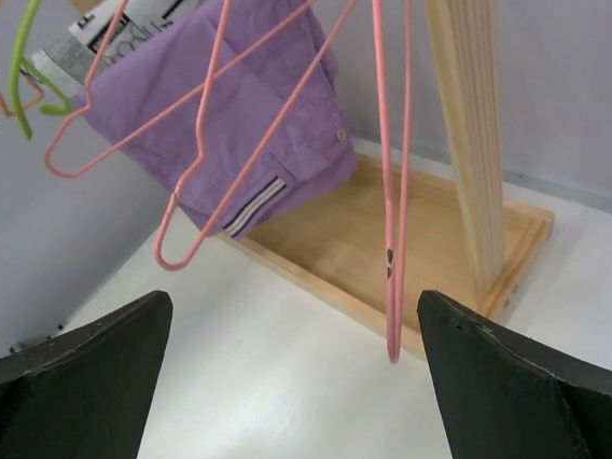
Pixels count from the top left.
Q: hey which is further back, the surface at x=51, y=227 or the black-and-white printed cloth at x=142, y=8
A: The surface at x=51, y=227, it's more distant.
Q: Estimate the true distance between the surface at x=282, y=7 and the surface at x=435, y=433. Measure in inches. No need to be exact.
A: About 20 inches, straight-line.
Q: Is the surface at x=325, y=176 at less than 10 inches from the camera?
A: no
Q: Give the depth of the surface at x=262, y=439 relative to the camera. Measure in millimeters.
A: I'd estimate 540 millimeters.
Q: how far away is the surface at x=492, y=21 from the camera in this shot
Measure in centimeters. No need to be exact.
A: About 26 centimeters from the camera.
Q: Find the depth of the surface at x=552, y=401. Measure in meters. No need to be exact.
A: I'd estimate 0.07 meters.
